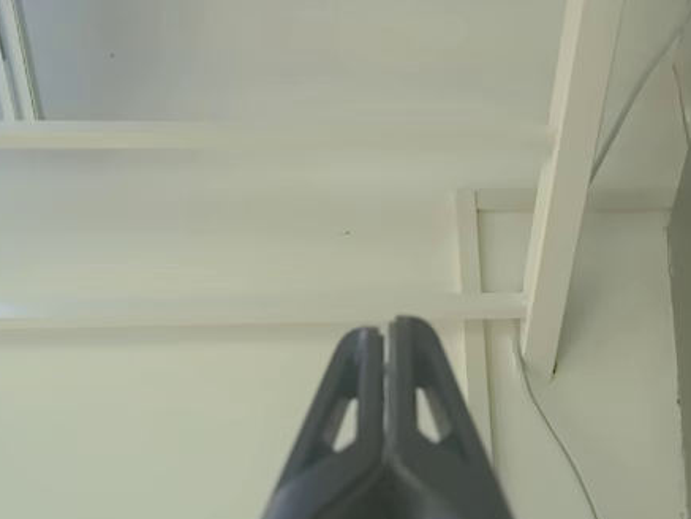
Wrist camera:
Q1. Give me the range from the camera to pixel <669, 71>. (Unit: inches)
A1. 40.1 inches

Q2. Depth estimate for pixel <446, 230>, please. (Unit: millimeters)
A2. 963 millimeters

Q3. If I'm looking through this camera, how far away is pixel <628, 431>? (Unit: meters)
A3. 0.906 meters

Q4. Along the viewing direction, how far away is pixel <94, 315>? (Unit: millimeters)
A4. 895 millimeters

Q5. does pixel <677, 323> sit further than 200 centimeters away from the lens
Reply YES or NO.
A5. NO

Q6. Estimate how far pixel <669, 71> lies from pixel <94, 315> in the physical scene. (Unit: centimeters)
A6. 79.1 centimeters

